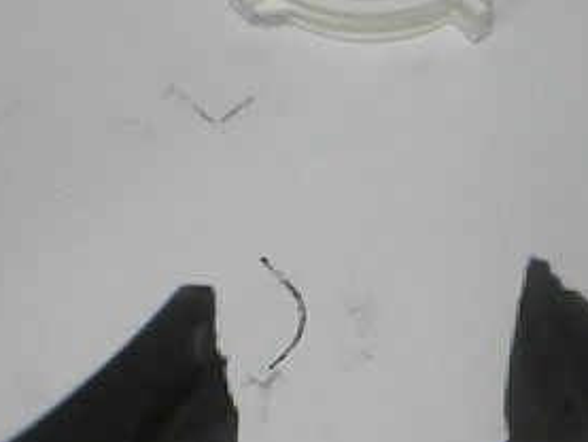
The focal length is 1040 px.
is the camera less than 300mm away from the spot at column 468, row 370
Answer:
No
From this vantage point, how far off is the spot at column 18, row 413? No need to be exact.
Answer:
366mm
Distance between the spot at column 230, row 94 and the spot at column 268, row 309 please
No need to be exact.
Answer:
93mm
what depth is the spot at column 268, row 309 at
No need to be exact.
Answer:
374mm
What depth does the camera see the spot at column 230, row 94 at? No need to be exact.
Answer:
416mm
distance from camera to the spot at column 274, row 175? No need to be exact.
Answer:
399mm
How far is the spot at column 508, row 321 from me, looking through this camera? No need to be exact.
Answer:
365mm
